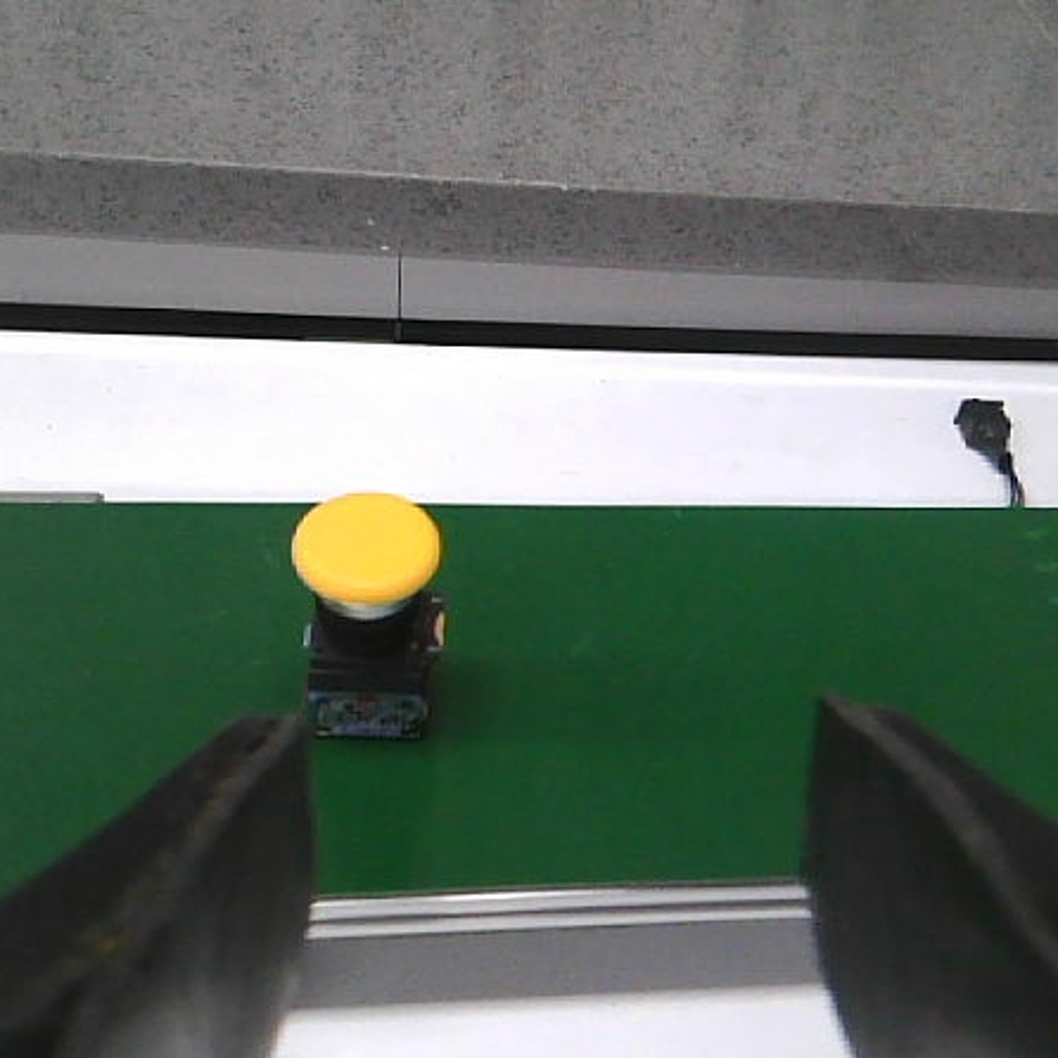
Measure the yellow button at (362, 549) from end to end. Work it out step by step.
True size ≈ 3.8 cm
Endpoints: (292, 549), (440, 549)
Apparent size = 440 − 292 = 148 px
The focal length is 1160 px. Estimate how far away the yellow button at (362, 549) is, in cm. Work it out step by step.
Distance = focal length × true size ÷ apparent size = 1160 × 3.8 ÷ 148 = 29.8 cm
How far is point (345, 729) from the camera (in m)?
0.344
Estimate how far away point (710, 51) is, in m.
0.638
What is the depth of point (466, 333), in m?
0.599
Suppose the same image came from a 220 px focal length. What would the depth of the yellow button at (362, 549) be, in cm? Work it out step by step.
Distance = focal length × true size ÷ apparent size = 220 × 3.8 ÷ 148 = 5.6 cm
